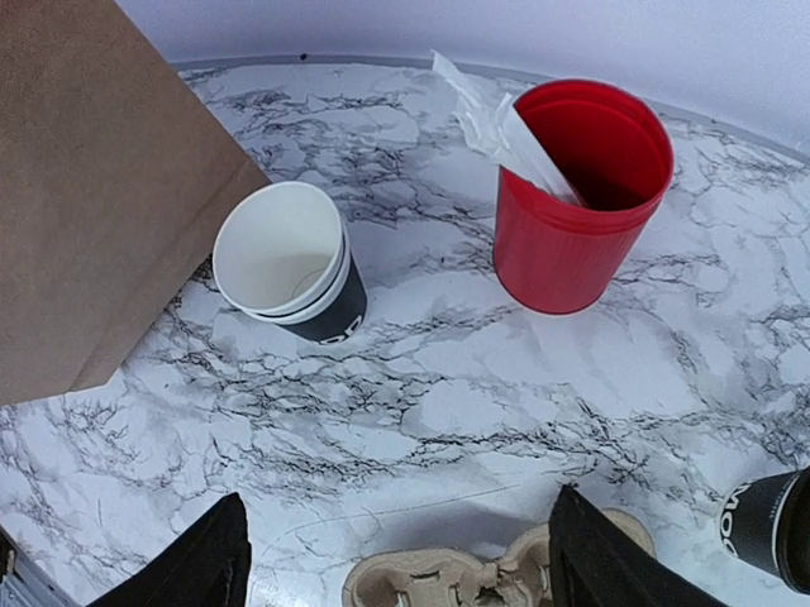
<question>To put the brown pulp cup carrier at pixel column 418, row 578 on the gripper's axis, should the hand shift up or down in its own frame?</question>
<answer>down</answer>
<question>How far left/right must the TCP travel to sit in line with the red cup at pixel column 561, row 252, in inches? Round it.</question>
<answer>right: 4</answer>
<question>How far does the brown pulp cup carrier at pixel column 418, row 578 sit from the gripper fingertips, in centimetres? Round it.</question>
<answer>24</answer>
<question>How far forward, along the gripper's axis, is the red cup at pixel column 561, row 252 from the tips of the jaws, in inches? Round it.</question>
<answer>7</answer>
